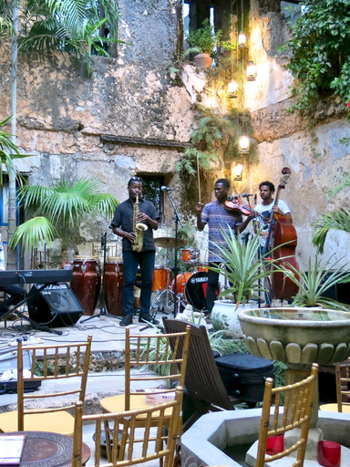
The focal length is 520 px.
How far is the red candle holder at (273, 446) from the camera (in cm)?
210.7
